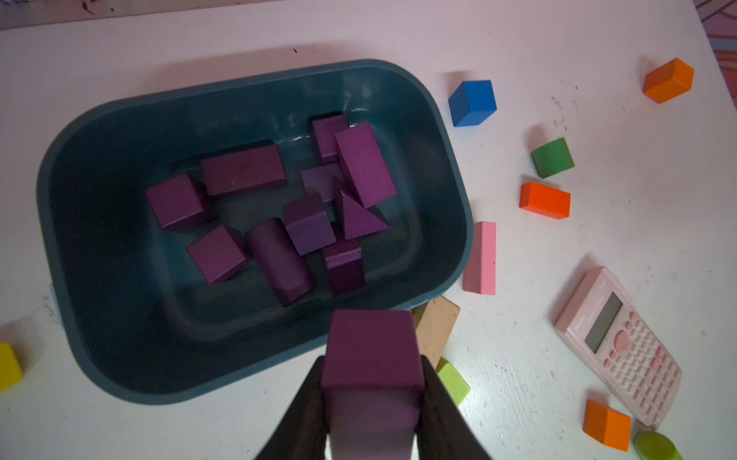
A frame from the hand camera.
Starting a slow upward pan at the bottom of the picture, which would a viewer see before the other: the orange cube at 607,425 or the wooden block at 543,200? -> the orange cube
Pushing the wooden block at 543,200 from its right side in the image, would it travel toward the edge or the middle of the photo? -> the middle
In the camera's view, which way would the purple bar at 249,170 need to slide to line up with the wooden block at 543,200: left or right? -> right
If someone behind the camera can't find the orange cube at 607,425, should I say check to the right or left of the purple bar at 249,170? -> right
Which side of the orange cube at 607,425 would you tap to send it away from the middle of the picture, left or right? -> left
